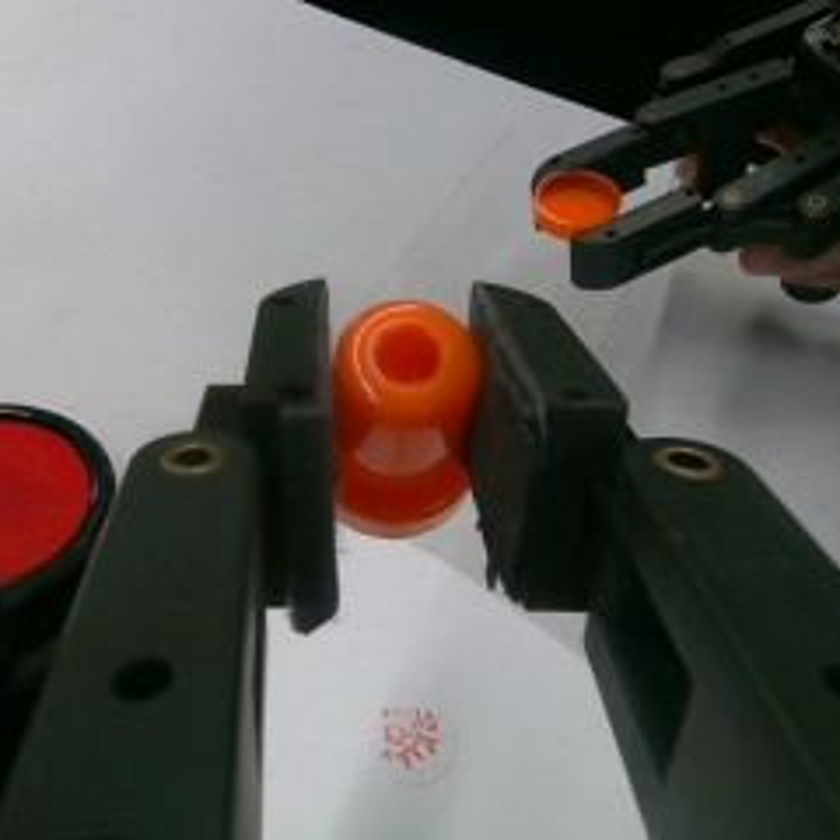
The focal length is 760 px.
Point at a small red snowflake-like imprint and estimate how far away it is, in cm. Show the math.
Pixel: (421, 743)
Edge pixels: (383, 745), (456, 745)
Size in pixels = 456 − 383 = 73 px
True size ≈ 1.9 cm
Distance = focal length × true size / size in pixels = 760 × 1.9 / 73 = 19.8 cm
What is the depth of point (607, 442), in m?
0.079
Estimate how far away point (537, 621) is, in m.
0.223
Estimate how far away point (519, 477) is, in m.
0.084
